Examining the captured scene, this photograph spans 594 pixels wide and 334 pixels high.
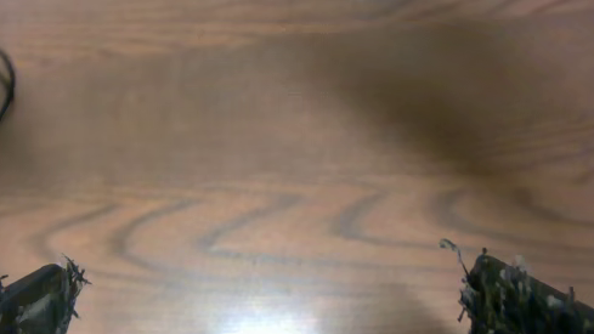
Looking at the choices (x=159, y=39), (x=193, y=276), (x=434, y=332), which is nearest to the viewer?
(x=434, y=332)

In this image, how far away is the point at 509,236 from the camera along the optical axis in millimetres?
382

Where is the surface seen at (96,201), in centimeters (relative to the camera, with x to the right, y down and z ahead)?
(-22.1, 3.8, 41.6)

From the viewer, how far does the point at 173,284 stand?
0.392 m

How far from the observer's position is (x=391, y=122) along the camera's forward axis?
0.413 metres

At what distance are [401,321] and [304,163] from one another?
17.3 cm

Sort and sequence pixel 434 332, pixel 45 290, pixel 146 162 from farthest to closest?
1. pixel 146 162
2. pixel 434 332
3. pixel 45 290

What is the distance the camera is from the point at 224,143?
0.420 m

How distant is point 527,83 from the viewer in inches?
16.23

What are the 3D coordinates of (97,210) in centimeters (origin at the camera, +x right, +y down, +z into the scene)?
(-21.8, 4.8, 41.3)

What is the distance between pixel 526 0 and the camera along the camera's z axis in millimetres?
432

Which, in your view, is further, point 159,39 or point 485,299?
point 159,39

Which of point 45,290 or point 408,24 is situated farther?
point 408,24

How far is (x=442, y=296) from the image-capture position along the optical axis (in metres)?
0.374

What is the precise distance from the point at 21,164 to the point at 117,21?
0.207 meters

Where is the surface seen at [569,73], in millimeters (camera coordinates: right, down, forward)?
(267, -93, 412)

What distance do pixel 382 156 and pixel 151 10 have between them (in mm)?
324

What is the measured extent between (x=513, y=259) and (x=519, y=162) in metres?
0.092

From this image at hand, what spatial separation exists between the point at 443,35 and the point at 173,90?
0.301m

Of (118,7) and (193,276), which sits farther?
(118,7)

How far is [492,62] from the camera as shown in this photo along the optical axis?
41.9cm

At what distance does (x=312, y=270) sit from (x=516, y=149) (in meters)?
0.228

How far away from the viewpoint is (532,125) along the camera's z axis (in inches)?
15.86
